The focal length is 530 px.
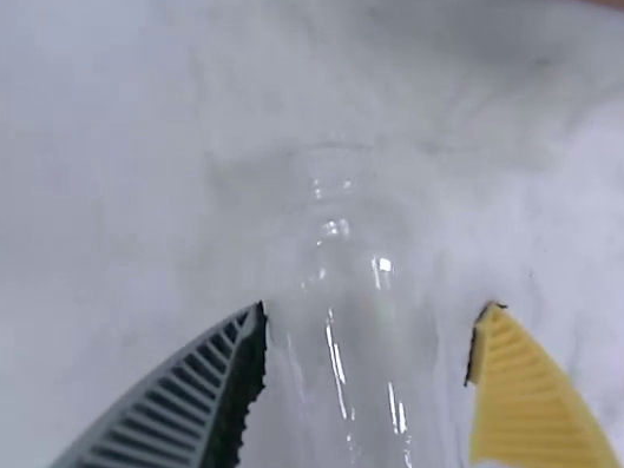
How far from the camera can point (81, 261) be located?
14.1 cm

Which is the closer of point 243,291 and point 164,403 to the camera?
point 164,403

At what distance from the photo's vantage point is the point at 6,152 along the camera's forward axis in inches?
5.24

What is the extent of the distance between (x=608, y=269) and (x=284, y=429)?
0.109 metres

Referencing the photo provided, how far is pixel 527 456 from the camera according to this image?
0.294ft

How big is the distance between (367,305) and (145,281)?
0.063 meters

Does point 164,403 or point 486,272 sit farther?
point 486,272

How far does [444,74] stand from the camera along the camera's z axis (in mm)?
146

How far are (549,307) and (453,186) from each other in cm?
4.9

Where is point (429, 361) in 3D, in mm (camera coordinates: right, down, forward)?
(36, 38, 164)

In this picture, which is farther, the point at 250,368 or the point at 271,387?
the point at 271,387

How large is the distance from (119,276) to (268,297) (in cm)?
4.1

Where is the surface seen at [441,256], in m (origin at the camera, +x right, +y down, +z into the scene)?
(0.038, 0.007, 0.157)

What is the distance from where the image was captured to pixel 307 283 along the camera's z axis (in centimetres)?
15.3

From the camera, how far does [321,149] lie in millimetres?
145

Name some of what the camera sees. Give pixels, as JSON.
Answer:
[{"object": "clear plastic bottle", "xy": [346, 274]}]

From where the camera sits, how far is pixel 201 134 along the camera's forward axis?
13.9 cm

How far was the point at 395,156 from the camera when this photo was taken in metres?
0.149
